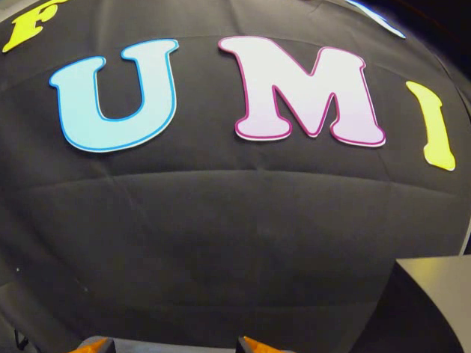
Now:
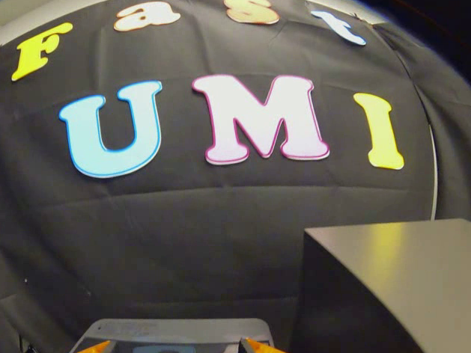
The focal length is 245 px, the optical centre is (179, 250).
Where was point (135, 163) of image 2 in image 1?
[142, 134]
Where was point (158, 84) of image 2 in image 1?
[173, 43]
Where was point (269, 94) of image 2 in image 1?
[315, 64]
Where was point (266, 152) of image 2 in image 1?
[313, 130]
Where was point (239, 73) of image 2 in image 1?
[278, 37]
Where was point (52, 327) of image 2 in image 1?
[47, 319]
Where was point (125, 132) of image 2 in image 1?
[129, 97]
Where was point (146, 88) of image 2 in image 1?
[158, 46]
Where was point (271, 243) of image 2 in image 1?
[308, 244]
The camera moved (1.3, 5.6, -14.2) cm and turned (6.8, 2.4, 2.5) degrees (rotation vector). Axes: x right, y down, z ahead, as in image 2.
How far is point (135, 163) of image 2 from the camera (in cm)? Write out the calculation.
Match in image 1: (142, 134)
Lens distortion: too large to triangulate
Depth ≈ 62.3 cm
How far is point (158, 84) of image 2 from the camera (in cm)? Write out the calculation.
Match in image 1: (173, 43)
Lens distortion: too large to triangulate
Depth ≈ 54.1 cm
